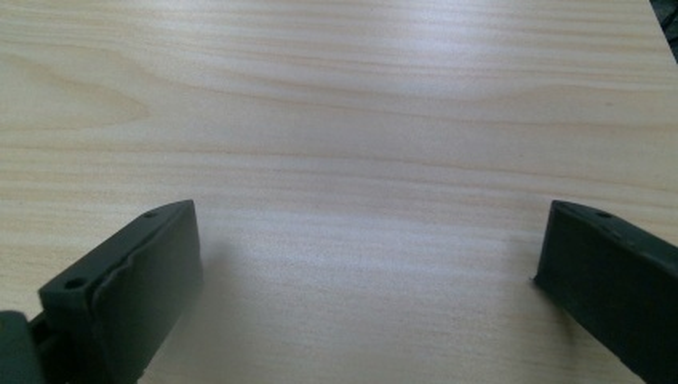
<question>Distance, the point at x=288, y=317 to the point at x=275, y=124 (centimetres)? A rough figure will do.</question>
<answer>approx. 6 cm</answer>
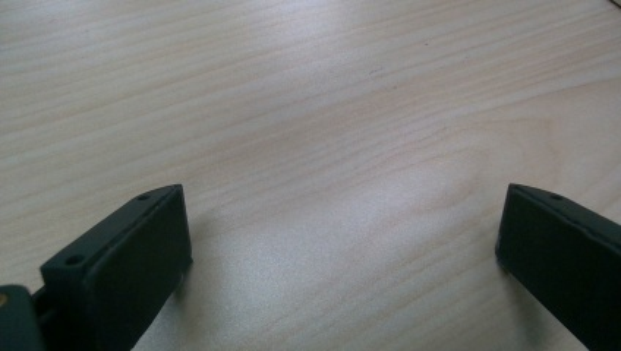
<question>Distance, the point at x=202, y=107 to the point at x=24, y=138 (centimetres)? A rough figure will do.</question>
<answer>approx. 9 cm</answer>
